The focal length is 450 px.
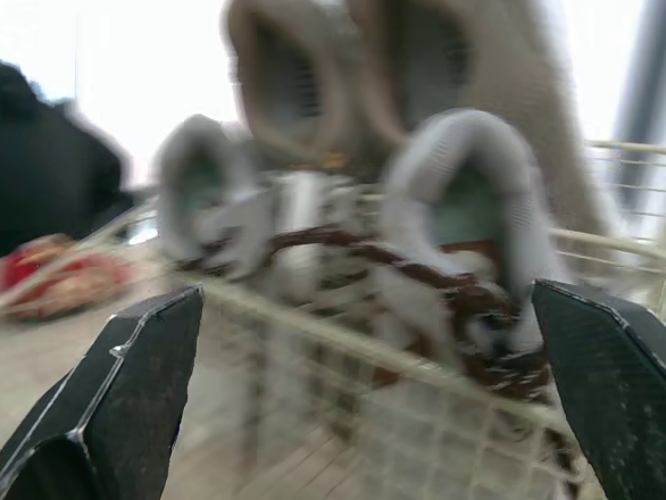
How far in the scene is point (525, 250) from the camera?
0.128m

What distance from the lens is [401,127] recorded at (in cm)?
19.3

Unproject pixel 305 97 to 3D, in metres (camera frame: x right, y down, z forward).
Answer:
(-0.015, -0.084, 0.247)

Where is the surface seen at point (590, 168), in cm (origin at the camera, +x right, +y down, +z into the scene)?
(10.1, -3.2, 17.4)

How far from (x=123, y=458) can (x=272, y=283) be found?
119 mm

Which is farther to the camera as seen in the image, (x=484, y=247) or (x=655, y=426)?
(x=484, y=247)

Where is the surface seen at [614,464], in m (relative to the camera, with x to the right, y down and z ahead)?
(0.045, 0.034, 0.071)

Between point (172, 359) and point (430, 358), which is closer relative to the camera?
point (172, 359)

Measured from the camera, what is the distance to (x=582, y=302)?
8.0 cm

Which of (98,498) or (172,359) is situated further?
(172,359)

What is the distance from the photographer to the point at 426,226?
13.3 cm

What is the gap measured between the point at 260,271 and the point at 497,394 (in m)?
0.100

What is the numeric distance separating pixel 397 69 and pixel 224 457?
9.47 inches

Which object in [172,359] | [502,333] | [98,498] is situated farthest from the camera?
[502,333]

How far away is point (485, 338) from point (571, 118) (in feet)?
0.334

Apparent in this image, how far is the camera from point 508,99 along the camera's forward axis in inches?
6.57

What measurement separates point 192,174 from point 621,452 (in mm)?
183

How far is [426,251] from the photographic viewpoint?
12.9cm

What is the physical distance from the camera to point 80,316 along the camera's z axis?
43.9cm

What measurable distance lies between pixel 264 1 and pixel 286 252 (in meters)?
0.132

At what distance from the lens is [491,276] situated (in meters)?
0.131

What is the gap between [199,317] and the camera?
3.93 inches

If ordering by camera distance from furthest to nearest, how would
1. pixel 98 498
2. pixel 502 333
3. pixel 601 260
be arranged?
1. pixel 601 260
2. pixel 502 333
3. pixel 98 498
